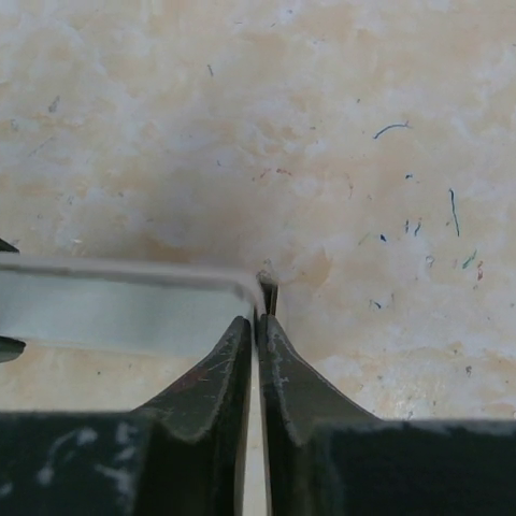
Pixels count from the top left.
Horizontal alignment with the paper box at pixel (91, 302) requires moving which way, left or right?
left

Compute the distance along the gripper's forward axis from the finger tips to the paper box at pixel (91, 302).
14 millimetres

